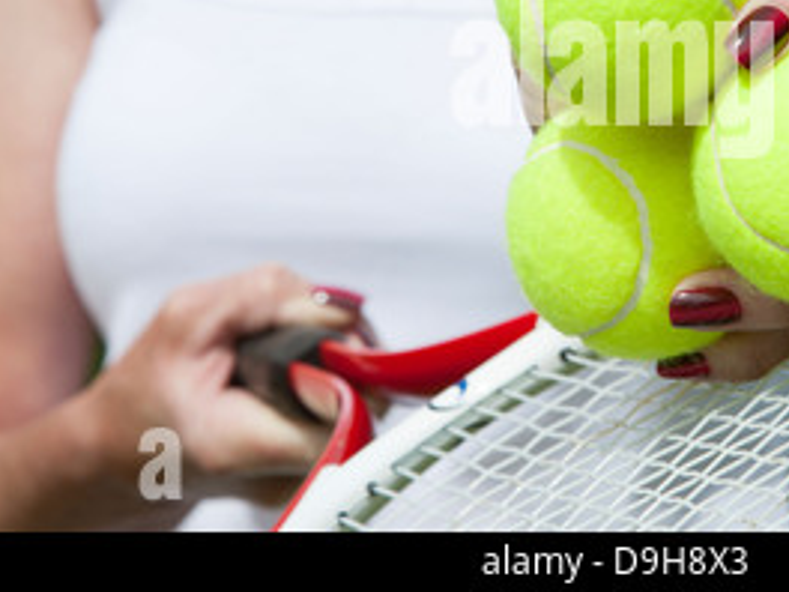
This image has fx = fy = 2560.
how wide the racket grip is?
a) 15 mm
b) 32 mm
c) 69 mm
Answer: b)
How far does the camera sit from the racket grip?
a) 1638 mm
b) 406 mm
c) 815 mm
Answer: c)
